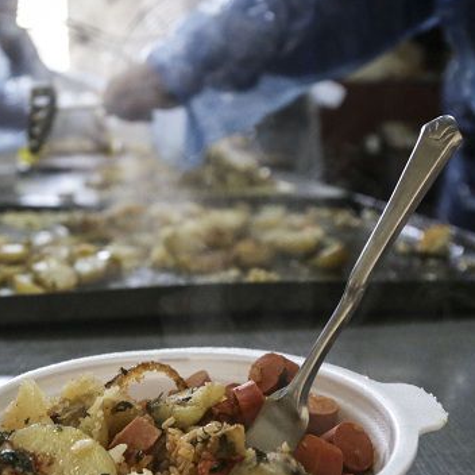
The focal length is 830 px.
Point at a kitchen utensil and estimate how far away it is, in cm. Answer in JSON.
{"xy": [382, 236], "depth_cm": 32.2}
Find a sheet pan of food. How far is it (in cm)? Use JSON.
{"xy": [159, 267], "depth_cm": 68.1}
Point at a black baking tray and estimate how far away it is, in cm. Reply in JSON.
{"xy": [203, 297], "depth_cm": 55.9}
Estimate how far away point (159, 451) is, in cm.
30.5
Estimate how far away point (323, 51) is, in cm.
95.5
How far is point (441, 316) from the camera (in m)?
0.582
